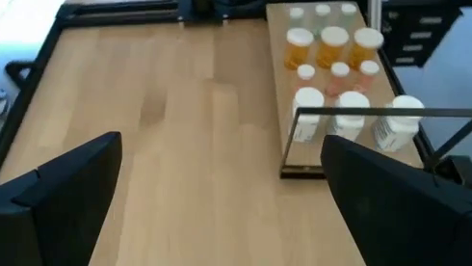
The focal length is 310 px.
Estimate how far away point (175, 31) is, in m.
0.758
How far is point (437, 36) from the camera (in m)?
0.777
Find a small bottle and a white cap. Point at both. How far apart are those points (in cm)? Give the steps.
Small bottle: at (340, 69), depth ≈ 49.7 cm
White cap: at (333, 35), depth ≈ 54.0 cm
Difference across the image ≈ 6.5 cm
Depth difference = 54.0 − 49.7 = 4.3 cm
Total distance = √(difference across the image² + depth difference²) = √(6.5² + 4.3²) = 7.8 cm
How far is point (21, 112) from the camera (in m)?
0.624
